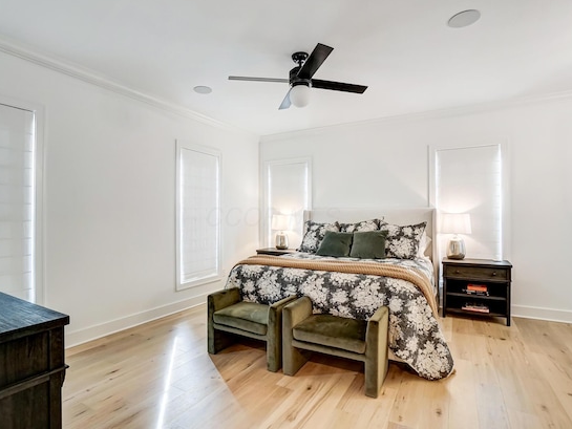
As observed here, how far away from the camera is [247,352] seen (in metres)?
2.98

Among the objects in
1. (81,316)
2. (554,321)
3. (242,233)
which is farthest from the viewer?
(242,233)

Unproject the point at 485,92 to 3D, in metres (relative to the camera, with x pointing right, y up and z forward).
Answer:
(2.29, 1.40, 3.85)

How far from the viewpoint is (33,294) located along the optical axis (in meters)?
2.75

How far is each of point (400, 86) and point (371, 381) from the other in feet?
9.69

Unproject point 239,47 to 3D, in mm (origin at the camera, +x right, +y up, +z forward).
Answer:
(-392, 1402, 2729)

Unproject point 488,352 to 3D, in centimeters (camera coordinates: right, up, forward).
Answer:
(183, -126, 302)

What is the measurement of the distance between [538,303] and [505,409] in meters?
2.42

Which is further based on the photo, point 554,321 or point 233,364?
point 554,321

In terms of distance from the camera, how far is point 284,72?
321 cm

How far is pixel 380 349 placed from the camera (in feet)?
7.56

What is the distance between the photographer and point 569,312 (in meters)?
3.86

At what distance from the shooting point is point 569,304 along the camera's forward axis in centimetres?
387

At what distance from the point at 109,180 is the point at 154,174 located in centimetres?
59

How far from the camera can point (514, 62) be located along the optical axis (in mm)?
3114

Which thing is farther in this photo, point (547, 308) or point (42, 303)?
point (547, 308)

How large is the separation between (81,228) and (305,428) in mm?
2699

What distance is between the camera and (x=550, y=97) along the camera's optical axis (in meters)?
3.91

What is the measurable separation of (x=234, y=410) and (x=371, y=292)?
4.42 feet

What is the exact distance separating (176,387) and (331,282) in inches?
57.7

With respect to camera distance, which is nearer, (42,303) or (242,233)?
(42,303)

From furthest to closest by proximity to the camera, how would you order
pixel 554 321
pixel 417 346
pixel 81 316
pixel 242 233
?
1. pixel 242 233
2. pixel 554 321
3. pixel 81 316
4. pixel 417 346

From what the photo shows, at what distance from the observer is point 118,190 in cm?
347
